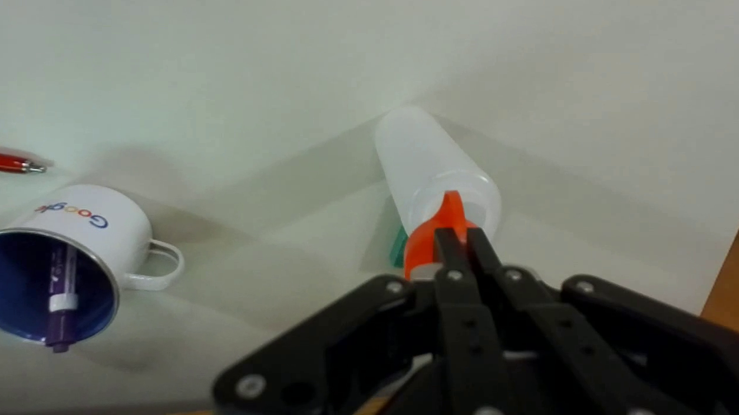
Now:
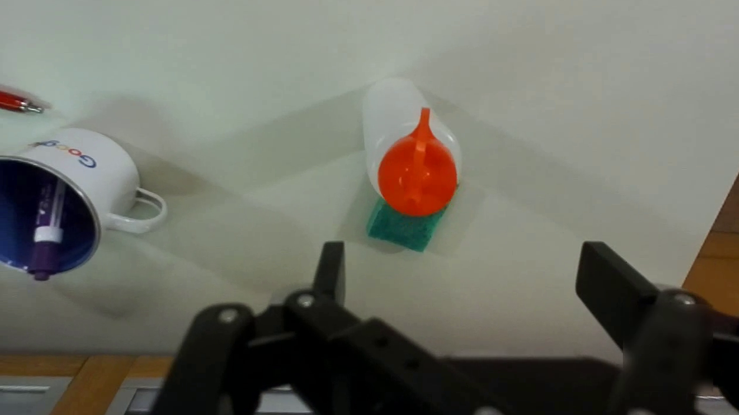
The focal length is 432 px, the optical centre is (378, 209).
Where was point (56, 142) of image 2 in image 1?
[64, 205]
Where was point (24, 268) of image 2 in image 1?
[41, 340]
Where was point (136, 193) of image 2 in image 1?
[149, 245]
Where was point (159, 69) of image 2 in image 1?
[165, 117]
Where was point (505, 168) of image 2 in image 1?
[529, 184]
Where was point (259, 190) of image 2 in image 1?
[276, 229]
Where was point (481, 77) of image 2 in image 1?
[499, 95]
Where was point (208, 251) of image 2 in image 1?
[228, 295]
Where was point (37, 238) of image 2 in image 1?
[52, 307]
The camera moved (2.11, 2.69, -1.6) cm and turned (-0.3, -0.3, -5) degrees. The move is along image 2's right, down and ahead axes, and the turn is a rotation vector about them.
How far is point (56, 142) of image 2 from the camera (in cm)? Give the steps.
Same point in image 1: (64, 205)
Lens distortion: small
Corrected for the turn = (64, 205) rotated by (0.3, 0.3, 5) degrees = (69, 176)
Disparity in y = 176 − 142 = 34 px
Pixels from centre = 176 − 209 = -33 px
Depth = (focal length × move down − pixels from centre × move ahead) ÷ disparity = (432 × 2.69 − (-33) × (-1.6)) ÷ 34 = (1162.08 − 52.8) ÷ 34 = 1109.28 ÷ 34 = 32.6 cm
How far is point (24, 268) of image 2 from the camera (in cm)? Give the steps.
Same point in image 1: (41, 340)
Lens distortion: small
Corrected for the turn = (41, 340) rotated by (0.3, 0.3, 5) degrees = (35, 307)
Disparity in y = 307 − 268 = 39 px
Pixels from centre = 307 − 209 = 98 px
Depth = (focal length × move down − pixels from centre × move ahead) ÷ disparity = (432 × 2.69 − 98 × (-1.6)) ÷ 39 = (1162.08 − (-156.8)) ÷ 39 = 1318.88 ÷ 39 = 33.8 cm
